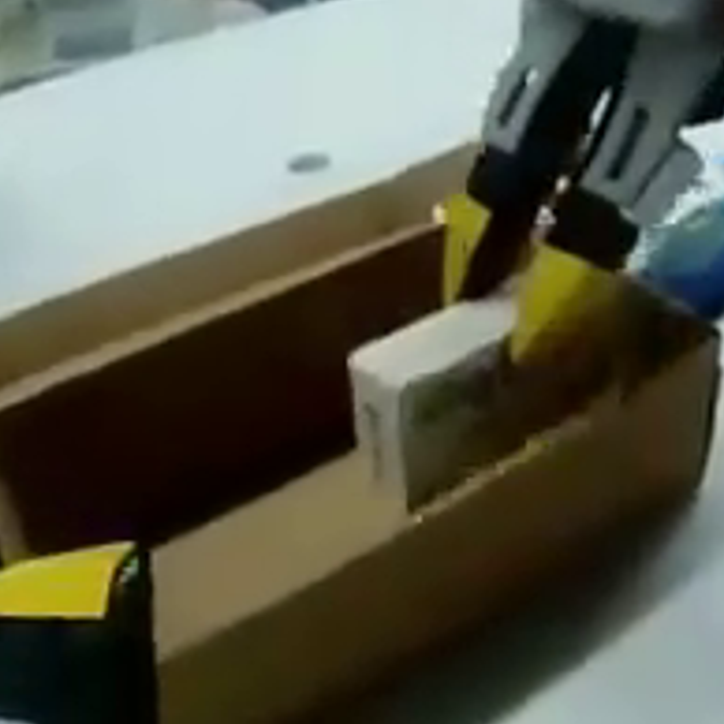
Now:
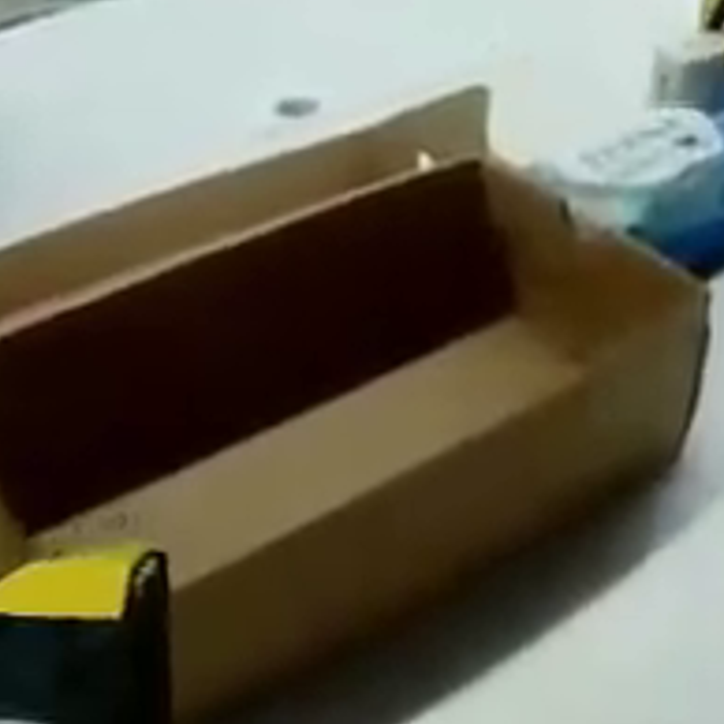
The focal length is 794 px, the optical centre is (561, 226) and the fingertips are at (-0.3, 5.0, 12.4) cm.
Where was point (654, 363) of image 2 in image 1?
[667, 404]
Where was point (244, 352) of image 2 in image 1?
[268, 405]
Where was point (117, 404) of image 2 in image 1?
[145, 459]
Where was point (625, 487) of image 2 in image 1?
[643, 524]
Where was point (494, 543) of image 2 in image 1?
[515, 583]
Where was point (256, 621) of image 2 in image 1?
[279, 669]
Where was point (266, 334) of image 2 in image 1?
[289, 387]
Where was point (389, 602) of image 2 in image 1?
[412, 645]
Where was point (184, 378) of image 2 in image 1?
[210, 432]
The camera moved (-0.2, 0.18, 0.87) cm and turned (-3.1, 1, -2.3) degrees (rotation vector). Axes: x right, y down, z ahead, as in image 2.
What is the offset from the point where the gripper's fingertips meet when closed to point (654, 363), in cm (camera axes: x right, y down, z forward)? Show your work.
Same point in image 1: (667, 404)
Lens distortion: small
Without the rotation = (667, 404) rotated by (3.1, -1, 2.3) degrees = (646, 363)
Disparity in x = 646 − 654 = -8 px, too small to triangulate
Estimated depth ≈ 29.9 cm
Right of the camera = (x − centre x) × depth / focal length = (654 − 561) × 29.9 / 794 = 3.5 cm
Down from the camera = (y − centre y) × depth / focal length = (363 − 226) × 29.9 / 794 = 5.2 cm
From the fingertips = (right, down, depth) − fingertips = (3.5, 5.2, 29.9) − (-0.3, 5.0, 12.4) = (3.8, 0.2, 17.5) cm
Would the fingertips close on that exact spot? no
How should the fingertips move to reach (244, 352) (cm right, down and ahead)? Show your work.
Same point in image 1: (268, 405)
Lens distortion: too large to triangulate
Estimated depth ≈ 34.4 cm
Right of the camera ≈ -14.7 cm
Down from the camera ≈ 5.8 cm
From the fingertips = (right, down, depth) − fingertips = (-14.7, 5.8, 34.4) − (-0.3, 5.0, 12.4) = (-14.4, 0.8, 22.0) cm
Would the fingertips close on that exact spot? no
